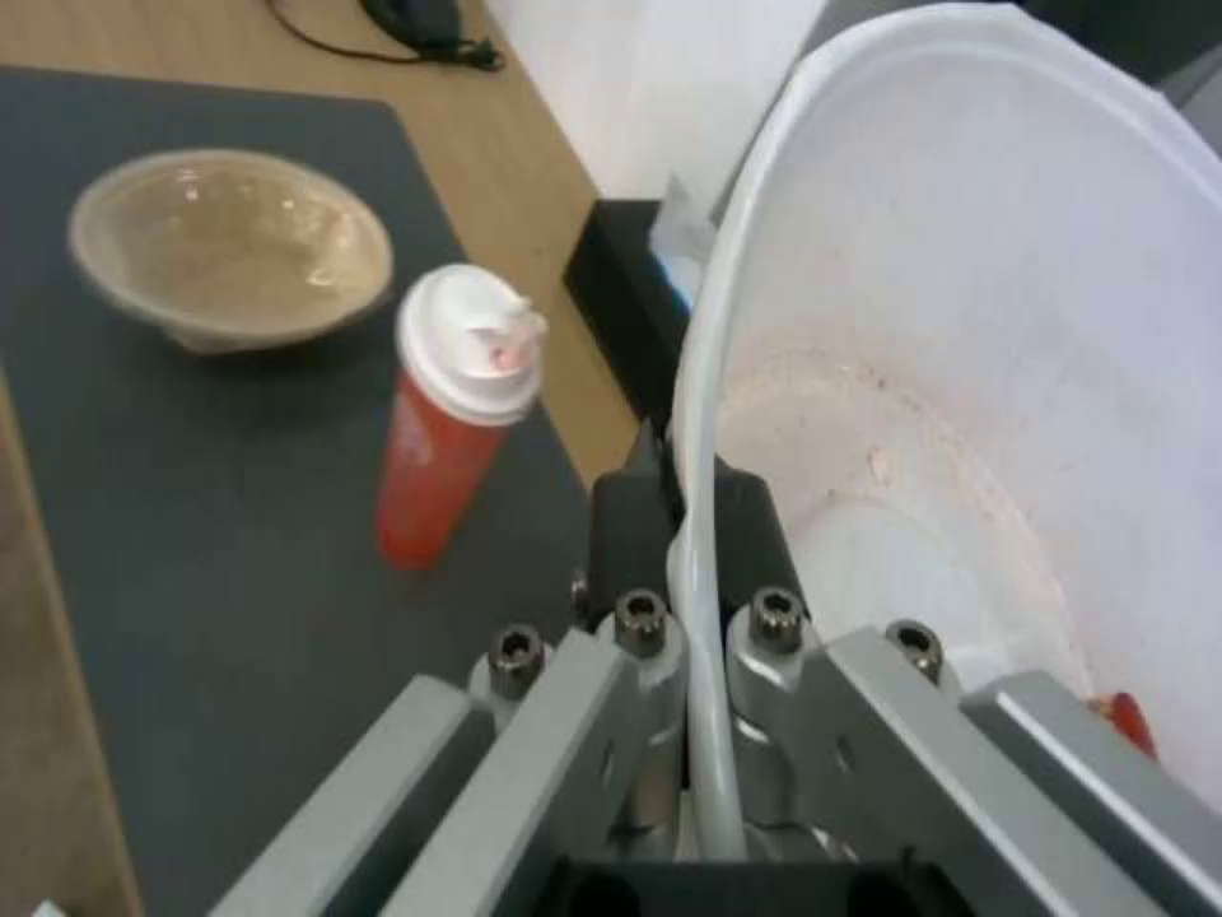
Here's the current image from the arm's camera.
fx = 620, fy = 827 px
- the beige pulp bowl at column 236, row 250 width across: 148 millimetres
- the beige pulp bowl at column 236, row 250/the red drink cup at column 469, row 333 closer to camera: the red drink cup
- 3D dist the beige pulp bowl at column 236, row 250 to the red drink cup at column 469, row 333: 286 millimetres
